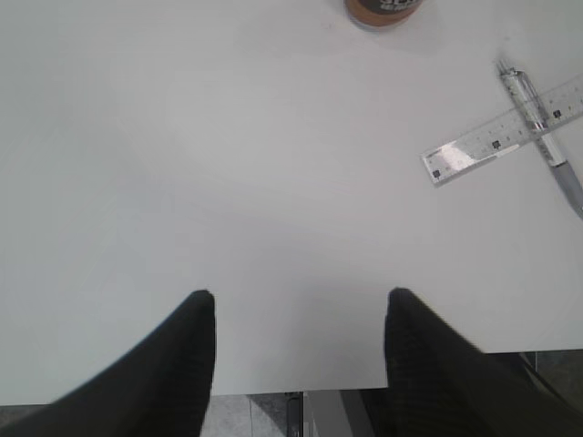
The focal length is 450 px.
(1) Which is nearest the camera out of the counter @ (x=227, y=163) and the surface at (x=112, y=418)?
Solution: The surface at (x=112, y=418).
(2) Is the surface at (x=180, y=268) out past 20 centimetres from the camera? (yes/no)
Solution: Yes.
